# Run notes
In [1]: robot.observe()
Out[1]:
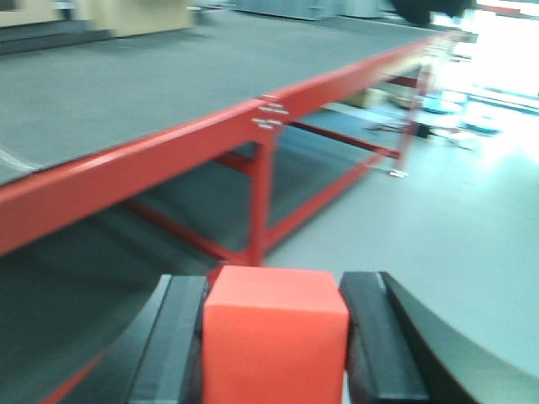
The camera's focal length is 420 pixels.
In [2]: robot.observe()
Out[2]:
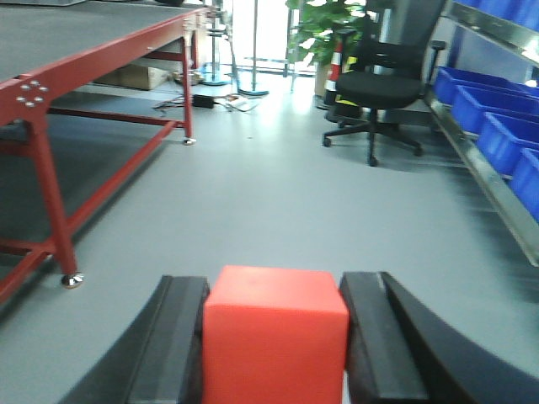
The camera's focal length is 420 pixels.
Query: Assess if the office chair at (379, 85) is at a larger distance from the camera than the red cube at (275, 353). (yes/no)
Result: Yes.
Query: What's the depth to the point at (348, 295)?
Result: 0.10 meters.
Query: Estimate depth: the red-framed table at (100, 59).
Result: 1.55 meters.
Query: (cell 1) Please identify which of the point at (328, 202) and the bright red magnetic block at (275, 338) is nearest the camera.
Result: The bright red magnetic block at (275, 338).
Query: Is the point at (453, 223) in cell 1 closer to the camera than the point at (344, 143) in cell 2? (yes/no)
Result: Yes.
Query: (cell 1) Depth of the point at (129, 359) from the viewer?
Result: 0.08 meters.
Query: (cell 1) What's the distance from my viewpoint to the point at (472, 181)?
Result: 2.36 meters.
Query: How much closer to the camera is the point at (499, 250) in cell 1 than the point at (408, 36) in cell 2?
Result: 0.81 meters.
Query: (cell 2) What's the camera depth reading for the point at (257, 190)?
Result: 2.20 meters.
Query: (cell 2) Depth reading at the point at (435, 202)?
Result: 2.16 meters.
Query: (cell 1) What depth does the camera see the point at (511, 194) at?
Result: 2.26 meters.
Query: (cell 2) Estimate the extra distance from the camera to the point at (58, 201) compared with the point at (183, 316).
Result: 1.30 meters.
